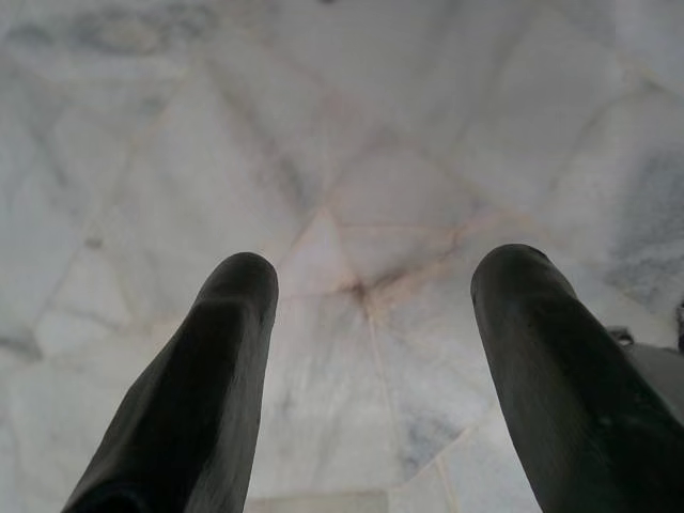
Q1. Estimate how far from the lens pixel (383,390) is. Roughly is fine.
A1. The distance between the lens and pixel (383,390) is 64 cm.

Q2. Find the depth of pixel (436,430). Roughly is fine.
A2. Pixel (436,430) sits 63 cm from the camera.

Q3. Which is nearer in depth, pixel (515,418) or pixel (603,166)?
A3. Between pixel (603,166) and pixel (515,418), the nearer to the camera turns out to be pixel (515,418).

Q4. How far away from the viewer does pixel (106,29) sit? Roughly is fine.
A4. In camera coordinates, pixel (106,29) has a depth of 76 cm.

